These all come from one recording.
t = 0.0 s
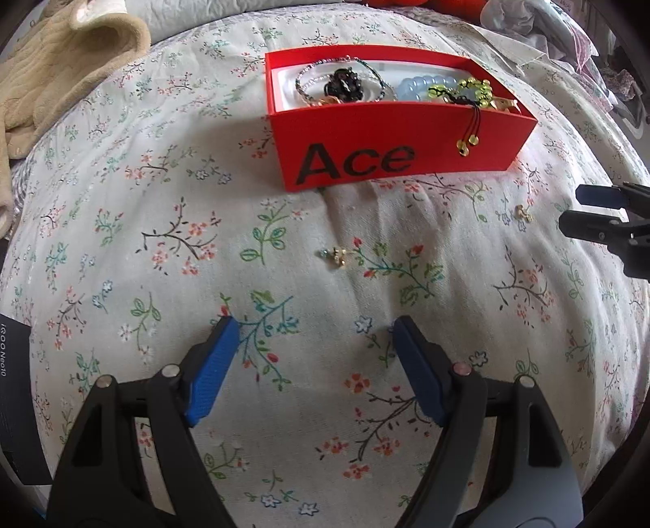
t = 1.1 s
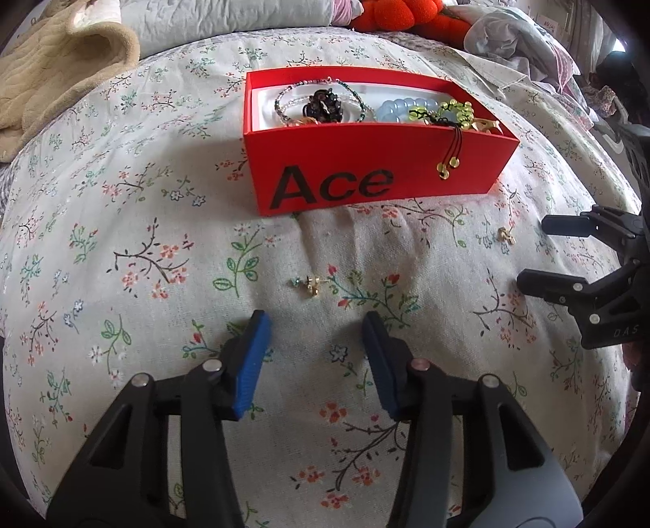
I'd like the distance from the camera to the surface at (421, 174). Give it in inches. about 5.2 inches
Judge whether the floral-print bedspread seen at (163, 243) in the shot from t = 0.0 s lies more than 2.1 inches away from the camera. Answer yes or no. yes
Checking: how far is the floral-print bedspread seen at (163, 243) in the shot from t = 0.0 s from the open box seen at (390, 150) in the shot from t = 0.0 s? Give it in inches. about 5.6 inches
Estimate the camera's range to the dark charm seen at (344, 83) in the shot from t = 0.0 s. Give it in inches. about 4.8 inches
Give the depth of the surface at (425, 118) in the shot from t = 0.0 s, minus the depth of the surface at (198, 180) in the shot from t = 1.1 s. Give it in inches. -2.1 inches
